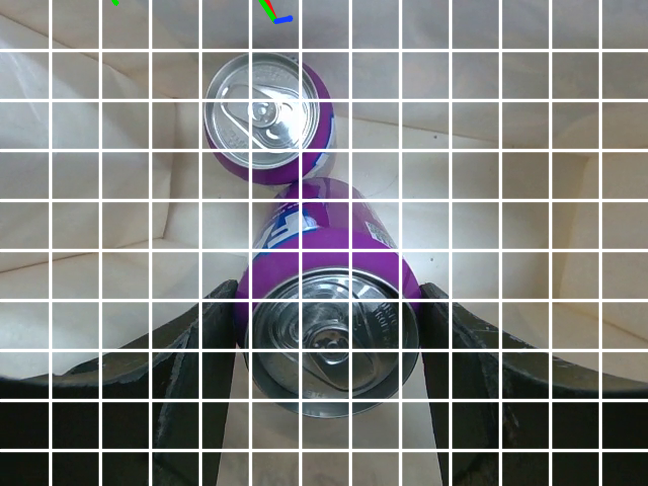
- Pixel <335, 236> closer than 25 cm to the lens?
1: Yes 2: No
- 1
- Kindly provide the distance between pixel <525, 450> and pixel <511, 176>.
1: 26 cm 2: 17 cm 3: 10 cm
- 1
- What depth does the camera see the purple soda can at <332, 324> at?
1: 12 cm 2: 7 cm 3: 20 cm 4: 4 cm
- 1
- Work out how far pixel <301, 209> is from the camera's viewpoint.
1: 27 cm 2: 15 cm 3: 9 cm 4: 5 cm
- 2
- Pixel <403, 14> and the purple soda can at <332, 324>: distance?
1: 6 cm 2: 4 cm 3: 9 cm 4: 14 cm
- 4
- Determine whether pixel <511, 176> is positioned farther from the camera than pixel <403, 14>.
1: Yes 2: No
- 1
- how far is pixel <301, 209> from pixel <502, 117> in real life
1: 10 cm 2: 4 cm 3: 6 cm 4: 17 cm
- 4
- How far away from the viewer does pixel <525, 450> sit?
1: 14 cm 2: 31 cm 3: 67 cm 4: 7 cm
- 4
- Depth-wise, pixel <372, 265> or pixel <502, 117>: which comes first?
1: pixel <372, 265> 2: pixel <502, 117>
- 1
